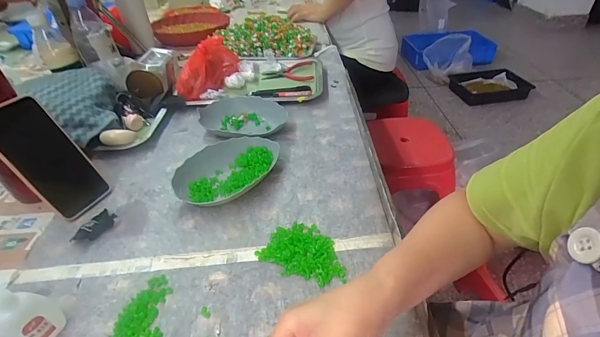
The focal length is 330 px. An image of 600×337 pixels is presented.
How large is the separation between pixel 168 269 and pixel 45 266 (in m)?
0.154

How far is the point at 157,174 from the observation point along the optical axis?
54.2cm

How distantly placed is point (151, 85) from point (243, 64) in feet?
0.672

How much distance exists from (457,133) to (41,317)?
1816 millimetres

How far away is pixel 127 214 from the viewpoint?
0.474m

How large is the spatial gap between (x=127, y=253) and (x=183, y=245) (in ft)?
0.224

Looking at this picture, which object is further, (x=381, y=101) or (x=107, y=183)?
(x=381, y=101)

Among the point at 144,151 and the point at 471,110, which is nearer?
the point at 144,151

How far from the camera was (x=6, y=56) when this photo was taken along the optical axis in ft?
3.196

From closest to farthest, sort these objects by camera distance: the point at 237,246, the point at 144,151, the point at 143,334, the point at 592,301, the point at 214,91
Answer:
the point at 592,301 < the point at 143,334 < the point at 237,246 < the point at 144,151 < the point at 214,91

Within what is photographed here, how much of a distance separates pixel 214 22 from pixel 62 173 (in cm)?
74.3

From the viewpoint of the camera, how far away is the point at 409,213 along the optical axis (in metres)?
1.117

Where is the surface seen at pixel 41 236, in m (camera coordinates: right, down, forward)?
(-0.343, 0.090, 0.454)

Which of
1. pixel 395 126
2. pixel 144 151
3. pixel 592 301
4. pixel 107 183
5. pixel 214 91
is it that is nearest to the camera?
pixel 592 301

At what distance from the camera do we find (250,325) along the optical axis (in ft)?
1.114

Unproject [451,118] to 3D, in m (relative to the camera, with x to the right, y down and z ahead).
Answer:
(0.859, -0.285, 1.858)

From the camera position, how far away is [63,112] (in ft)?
1.843

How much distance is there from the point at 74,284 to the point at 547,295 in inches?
18.61

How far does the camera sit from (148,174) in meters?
0.541

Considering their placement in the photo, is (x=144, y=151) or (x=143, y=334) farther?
(x=144, y=151)

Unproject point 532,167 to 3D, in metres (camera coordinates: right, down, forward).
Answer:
(0.197, 0.000, 0.275)

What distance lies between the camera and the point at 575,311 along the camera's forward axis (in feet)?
0.676

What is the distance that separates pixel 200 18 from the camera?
1.047 m
